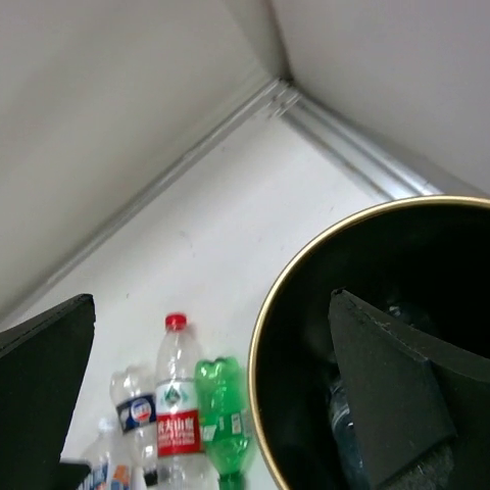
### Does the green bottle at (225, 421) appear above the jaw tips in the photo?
No.

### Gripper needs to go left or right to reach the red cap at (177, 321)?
The answer is left.

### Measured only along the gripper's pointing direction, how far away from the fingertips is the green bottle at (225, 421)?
69 mm.

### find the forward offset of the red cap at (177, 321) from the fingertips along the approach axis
About 214 mm.

